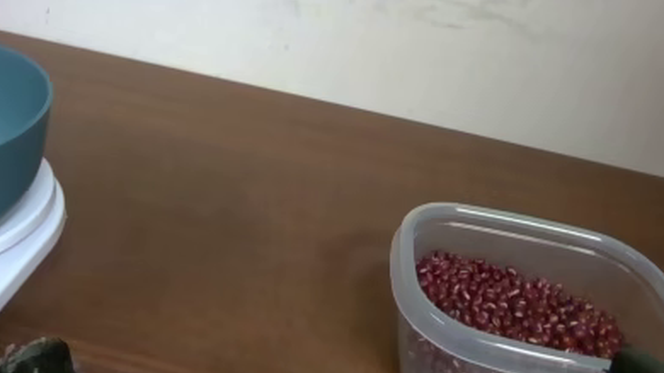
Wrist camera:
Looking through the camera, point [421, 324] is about 25.5 cm away.
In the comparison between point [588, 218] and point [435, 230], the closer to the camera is point [435, 230].
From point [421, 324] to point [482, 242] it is 10.2 cm.
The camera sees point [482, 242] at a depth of 33.9 cm.
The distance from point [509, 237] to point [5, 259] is 28.6 cm.
